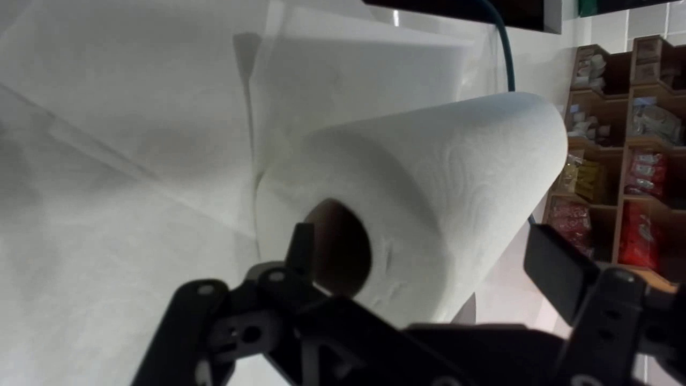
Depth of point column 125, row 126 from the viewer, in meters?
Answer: About 0.148 meters from the camera.
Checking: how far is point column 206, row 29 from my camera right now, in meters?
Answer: Point column 206, row 29 sits about 0.172 meters away.
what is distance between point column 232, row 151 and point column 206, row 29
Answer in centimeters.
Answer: My estimate is 5.4 centimeters.
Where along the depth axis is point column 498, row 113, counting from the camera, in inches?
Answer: 8.7 inches.
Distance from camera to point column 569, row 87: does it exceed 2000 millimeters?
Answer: No
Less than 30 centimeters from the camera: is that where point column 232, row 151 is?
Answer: Yes
